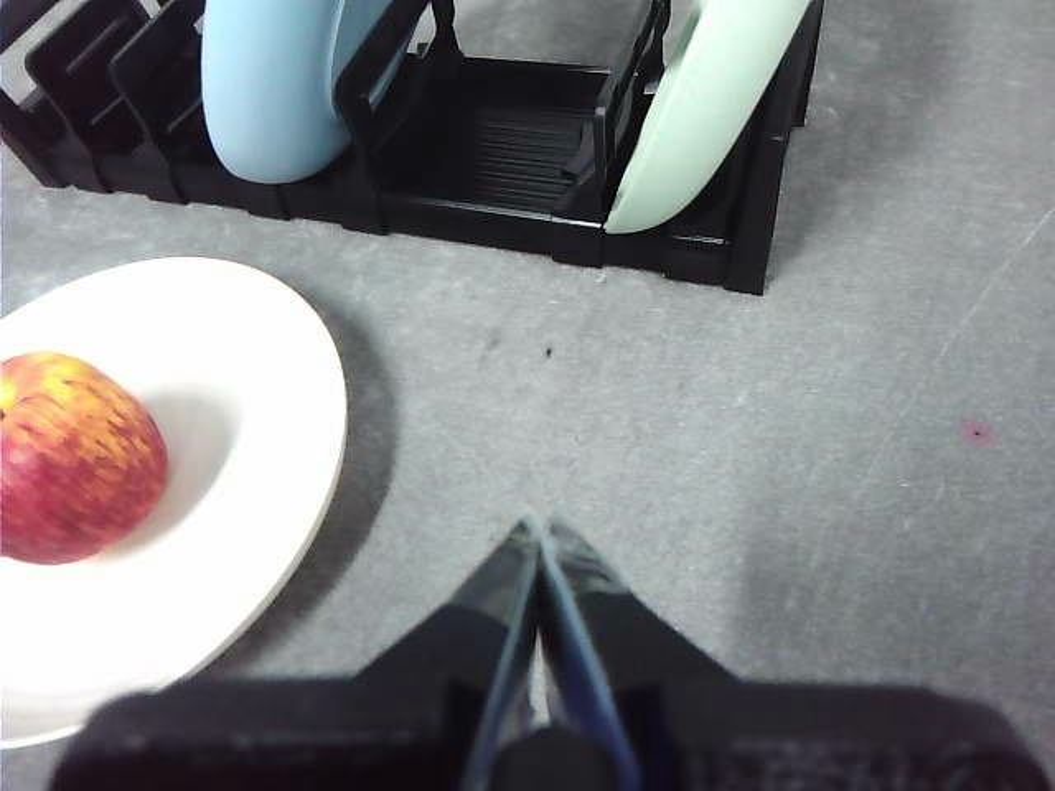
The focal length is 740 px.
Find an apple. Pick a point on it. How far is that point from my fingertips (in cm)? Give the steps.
Where the fingertips would meet: at (540, 537), depth ≈ 13.4 cm
Apple: at (75, 457), depth ≈ 24.8 cm
Forward = object depth - fingertip depth = 24.8 - 13.4 = 11.4 cm
Right of the fingertips ≈ -15.4 cm
Down from the fingertips ≈ -0.5 cm
Distance = √(forward² + right² + down²) = √(11.4² + (-15.4)² + (-0.5)²) = 19.2 cm
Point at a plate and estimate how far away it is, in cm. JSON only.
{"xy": [248, 429], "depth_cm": 30.1}
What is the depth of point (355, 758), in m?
0.053
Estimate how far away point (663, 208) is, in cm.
25.9
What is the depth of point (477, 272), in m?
0.337
